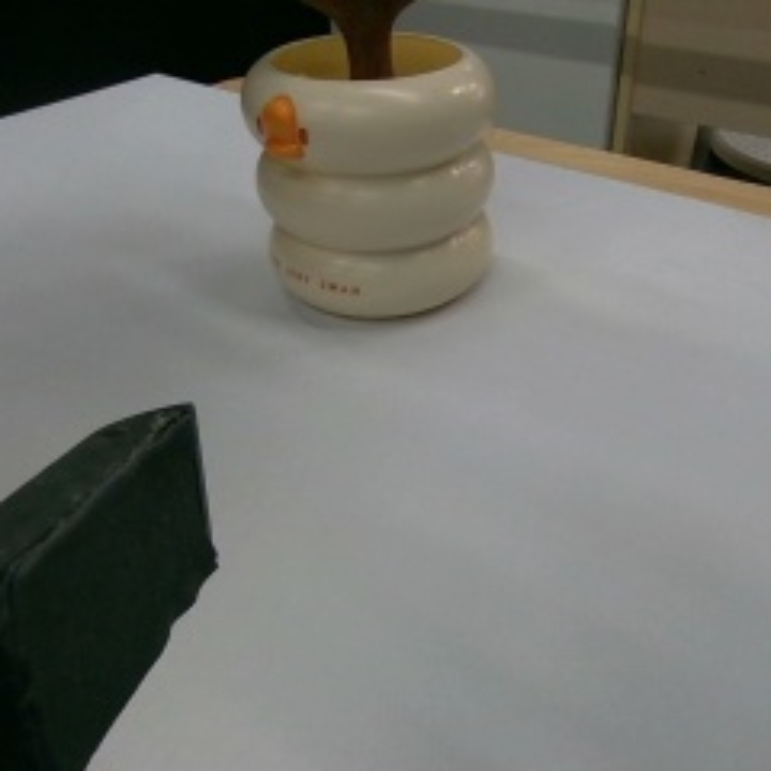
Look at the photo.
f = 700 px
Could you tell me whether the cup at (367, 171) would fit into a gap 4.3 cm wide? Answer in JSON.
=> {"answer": false}
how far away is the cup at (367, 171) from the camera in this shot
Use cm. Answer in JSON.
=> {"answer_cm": 26.1}
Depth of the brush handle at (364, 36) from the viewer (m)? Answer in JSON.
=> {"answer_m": 0.272}
